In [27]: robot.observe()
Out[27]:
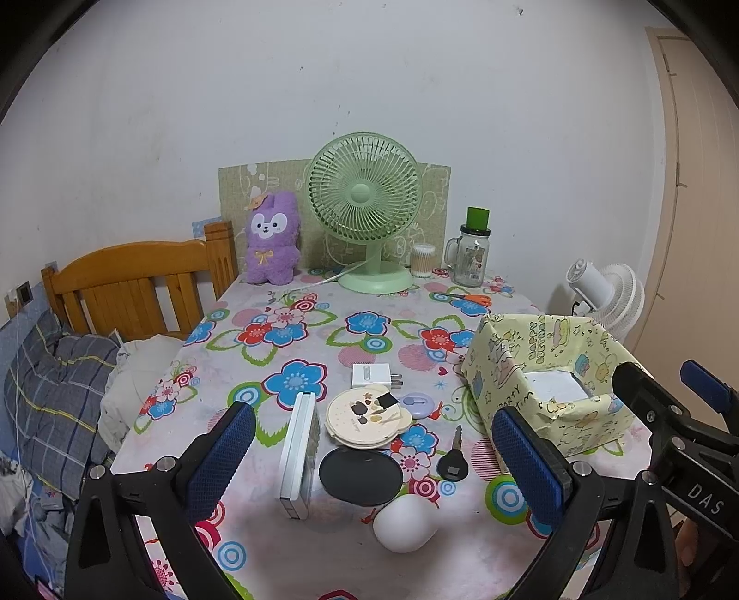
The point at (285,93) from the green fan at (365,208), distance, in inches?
~16.1in.
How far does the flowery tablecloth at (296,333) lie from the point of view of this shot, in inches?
~18.0in.
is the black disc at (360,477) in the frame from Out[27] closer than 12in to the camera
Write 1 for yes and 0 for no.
1
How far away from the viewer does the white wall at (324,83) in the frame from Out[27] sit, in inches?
~19.7in.
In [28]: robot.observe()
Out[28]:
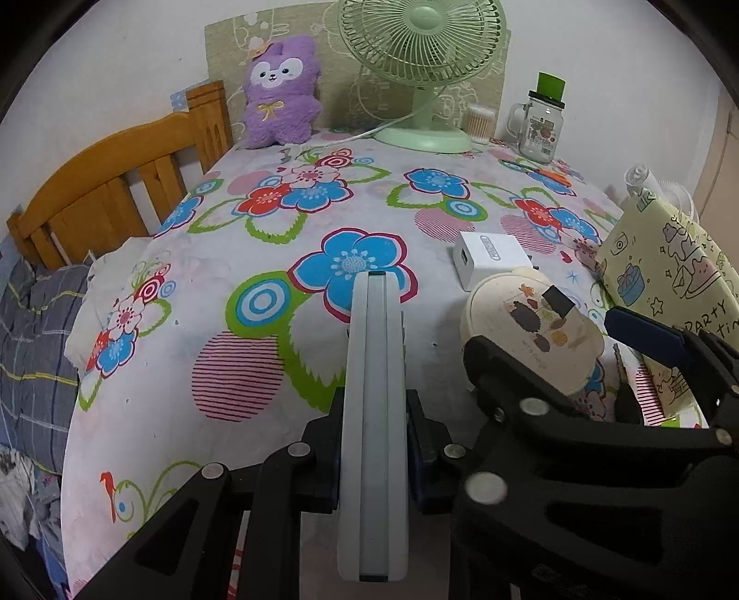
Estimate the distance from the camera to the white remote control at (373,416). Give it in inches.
~3.3in.
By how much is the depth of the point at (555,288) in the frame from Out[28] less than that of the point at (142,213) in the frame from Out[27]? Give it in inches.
17.4in.
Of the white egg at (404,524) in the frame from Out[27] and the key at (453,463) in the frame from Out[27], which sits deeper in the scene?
The key.
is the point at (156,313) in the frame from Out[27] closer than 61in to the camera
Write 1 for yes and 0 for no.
1
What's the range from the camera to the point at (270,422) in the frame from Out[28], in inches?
~4.9in.
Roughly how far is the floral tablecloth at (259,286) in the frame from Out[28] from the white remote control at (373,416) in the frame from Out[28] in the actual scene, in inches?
~5.3in.
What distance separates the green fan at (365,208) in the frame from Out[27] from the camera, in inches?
~18.6in.
